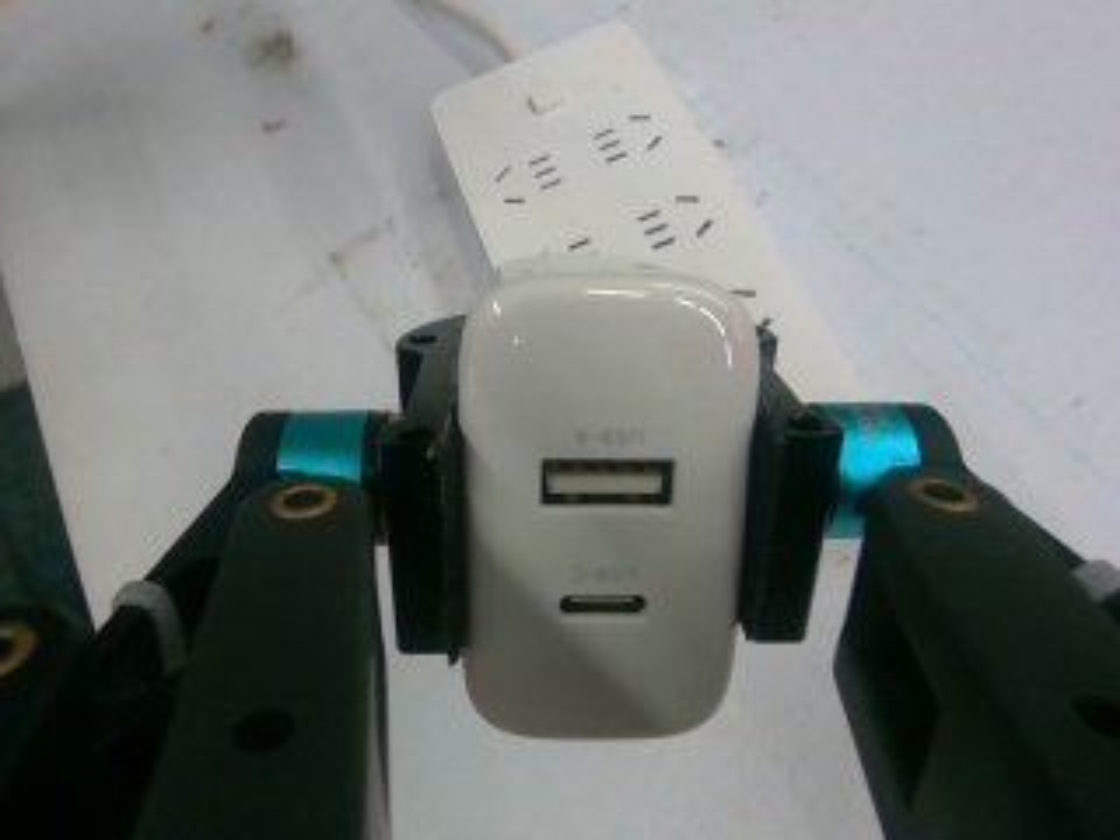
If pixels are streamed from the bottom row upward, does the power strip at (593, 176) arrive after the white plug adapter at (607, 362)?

yes

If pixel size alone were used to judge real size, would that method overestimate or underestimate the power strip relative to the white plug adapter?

underestimate

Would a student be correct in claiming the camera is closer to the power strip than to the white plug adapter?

no

